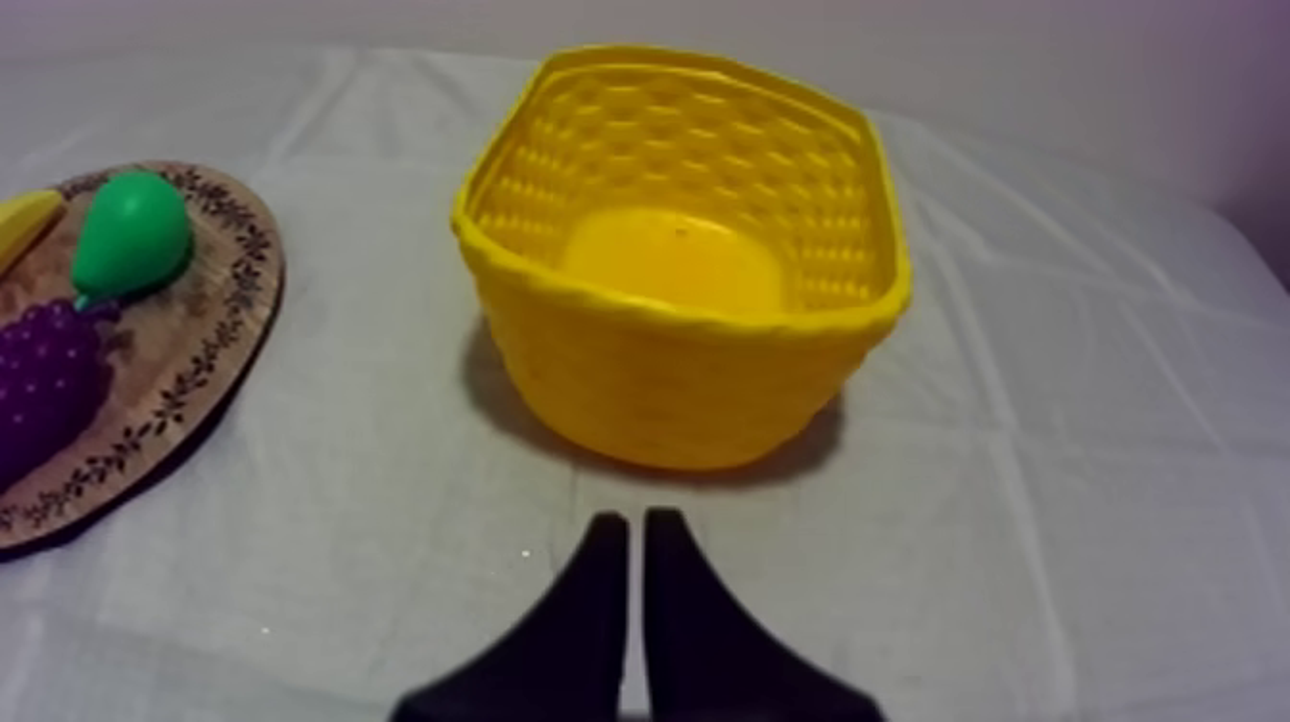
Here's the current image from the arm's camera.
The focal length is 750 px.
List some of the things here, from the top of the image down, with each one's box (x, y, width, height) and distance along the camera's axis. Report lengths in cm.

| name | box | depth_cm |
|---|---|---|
| yellow plastic basket | [453, 46, 457, 423] | 43.2 |
| brown decorated plate | [0, 161, 284, 396] | 32.0 |
| green toy pear | [71, 171, 121, 136] | 32.3 |
| purple toy grapes | [0, 300, 115, 192] | 25.7 |

